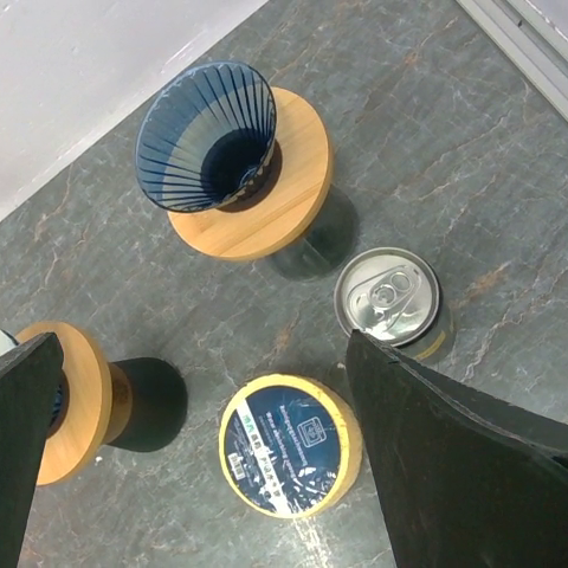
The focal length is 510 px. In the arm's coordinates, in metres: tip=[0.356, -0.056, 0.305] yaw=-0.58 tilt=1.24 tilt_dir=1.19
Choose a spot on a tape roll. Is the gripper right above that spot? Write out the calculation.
Tape roll: at (290, 432)
Spot straight below the gripper: (397, 404)
Error right in the picture ≈ -0.073 m
Error up in the picture ≈ -0.020 m
Picture right, in the arm's axes = (cos(yaw), sin(yaw)) = (cos(-0.58), sin(-0.58)) = (0.836, -0.548)
Picture up, in the arm's axes = (-sin(yaw), cos(yaw)) = (0.548, 0.836)
Move = error right × picture right + error up × picture up = -0.073 × (0.836, -0.548) + (-0.020) × (0.548, 0.836) = (-0.072, 0.023) m
Goal = tip + move = (0.356, -0.056) + (-0.072, 0.023) = (0.284, -0.033) m
Length of the move = √((-0.072)² + 0.023²) = 0.076 m
Lined up (within 0.02 m)? 0.076 ≥ 0.02, so no
